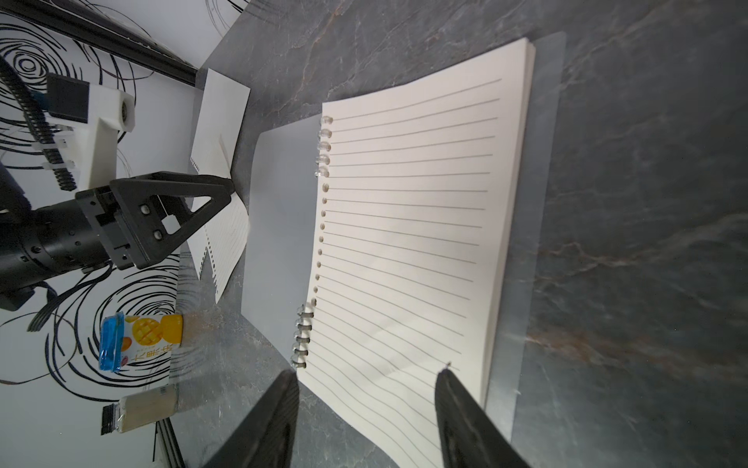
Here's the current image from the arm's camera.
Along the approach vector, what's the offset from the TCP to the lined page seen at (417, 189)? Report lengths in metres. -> 0.086 m
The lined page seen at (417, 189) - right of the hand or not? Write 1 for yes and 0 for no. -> 1
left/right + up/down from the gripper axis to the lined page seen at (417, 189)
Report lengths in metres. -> right: 0.028 m, up: 0.041 m
